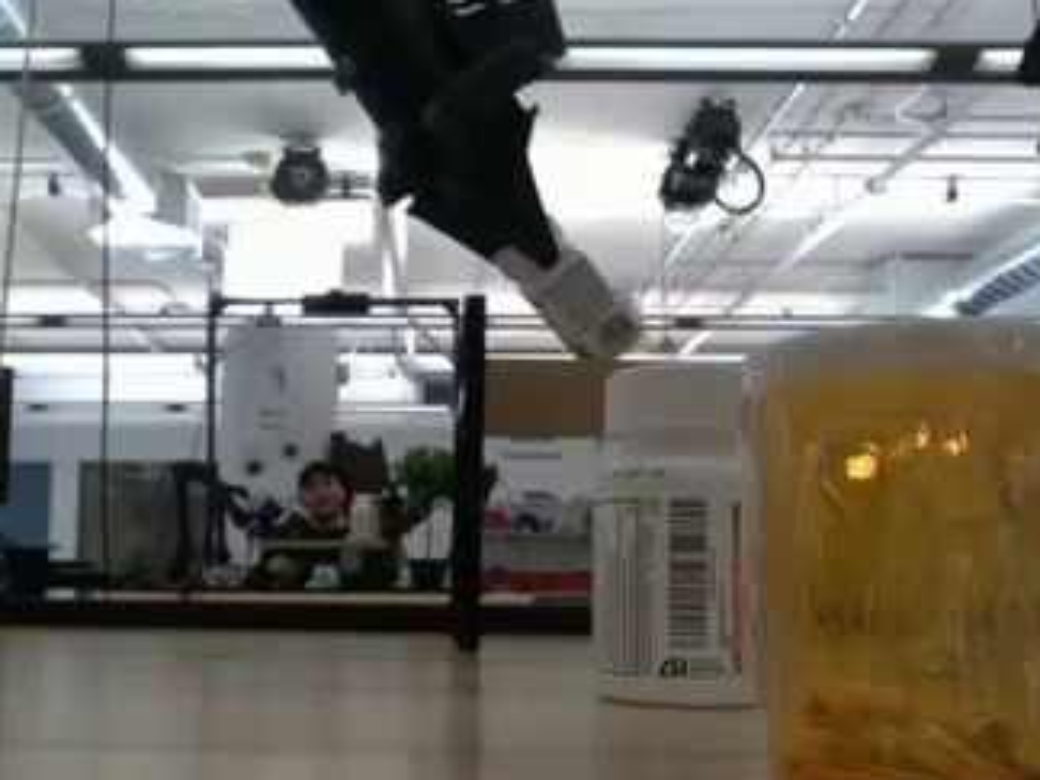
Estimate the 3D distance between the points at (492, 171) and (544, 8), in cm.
9.3
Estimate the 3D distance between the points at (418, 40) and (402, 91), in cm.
2.6
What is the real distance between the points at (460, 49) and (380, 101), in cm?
4.8
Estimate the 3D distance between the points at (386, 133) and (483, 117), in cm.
9.5
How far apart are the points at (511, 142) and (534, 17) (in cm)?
7.4
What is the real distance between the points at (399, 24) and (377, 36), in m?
0.01
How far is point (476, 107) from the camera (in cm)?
46.6
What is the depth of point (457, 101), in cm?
46.5
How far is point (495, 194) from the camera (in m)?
0.53
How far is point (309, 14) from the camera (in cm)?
53.5
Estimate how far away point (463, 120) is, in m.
0.47
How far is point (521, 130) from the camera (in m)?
0.52
